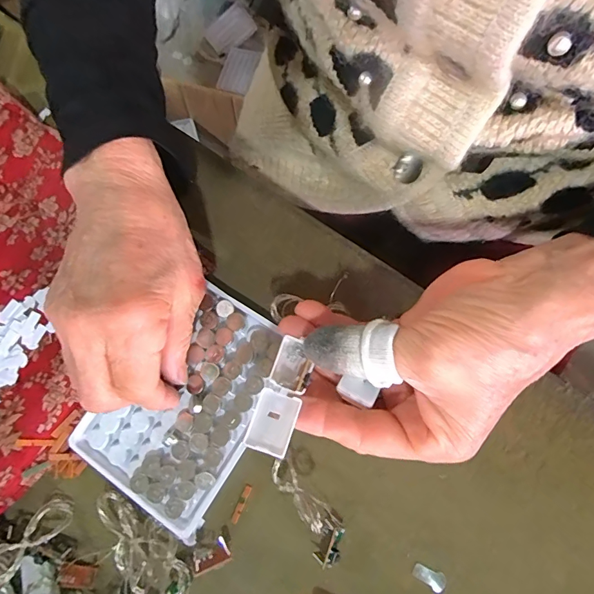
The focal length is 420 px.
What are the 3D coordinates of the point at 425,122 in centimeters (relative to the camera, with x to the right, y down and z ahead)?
(6.5, -8.8, 21.2)

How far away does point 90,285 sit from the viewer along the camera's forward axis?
0.190 m

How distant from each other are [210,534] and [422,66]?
0.918 feet

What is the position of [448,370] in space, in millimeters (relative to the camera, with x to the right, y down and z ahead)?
(61, 30, 170)

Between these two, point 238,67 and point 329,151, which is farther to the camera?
point 238,67

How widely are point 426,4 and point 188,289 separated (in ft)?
0.532

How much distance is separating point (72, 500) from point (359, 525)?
175mm

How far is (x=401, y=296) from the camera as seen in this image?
0.851ft

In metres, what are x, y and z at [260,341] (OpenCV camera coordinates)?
(-0.022, 0.027, 0.257)

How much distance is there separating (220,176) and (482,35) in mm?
182

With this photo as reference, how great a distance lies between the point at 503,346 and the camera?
16.5 centimetres

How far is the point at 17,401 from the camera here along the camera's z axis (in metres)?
0.267

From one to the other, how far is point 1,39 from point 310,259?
1.056 ft

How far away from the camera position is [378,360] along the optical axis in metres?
0.175

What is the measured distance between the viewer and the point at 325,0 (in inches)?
8.37

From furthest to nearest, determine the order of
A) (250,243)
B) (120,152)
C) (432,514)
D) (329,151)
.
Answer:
(329,151)
(250,243)
(432,514)
(120,152)

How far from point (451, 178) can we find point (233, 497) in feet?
0.808

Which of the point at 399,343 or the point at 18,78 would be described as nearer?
the point at 399,343

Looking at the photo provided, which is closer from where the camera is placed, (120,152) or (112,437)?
(120,152)

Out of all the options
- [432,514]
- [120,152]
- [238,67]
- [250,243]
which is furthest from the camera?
[238,67]

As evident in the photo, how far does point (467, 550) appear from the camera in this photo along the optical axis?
0.226m

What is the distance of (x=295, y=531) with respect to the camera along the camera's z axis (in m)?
0.238

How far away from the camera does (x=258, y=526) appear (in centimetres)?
24.3
